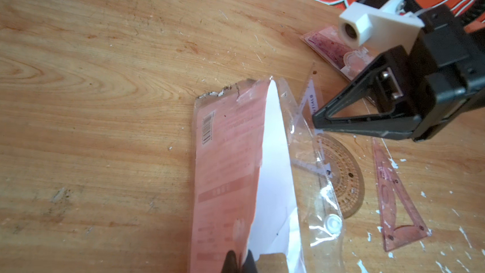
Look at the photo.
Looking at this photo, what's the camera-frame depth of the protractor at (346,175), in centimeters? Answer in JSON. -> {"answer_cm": 21.7}
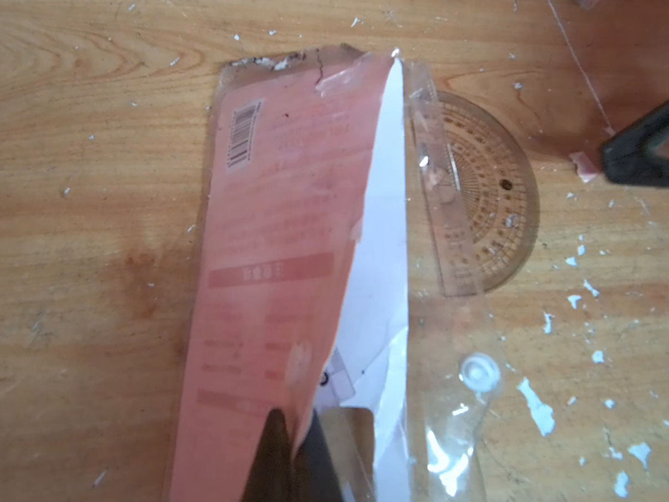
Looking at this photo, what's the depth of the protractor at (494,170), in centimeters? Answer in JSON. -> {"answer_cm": 18.3}
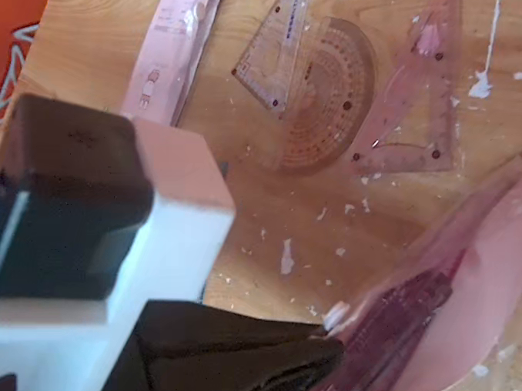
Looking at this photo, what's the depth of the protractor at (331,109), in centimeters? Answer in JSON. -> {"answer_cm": 31.6}
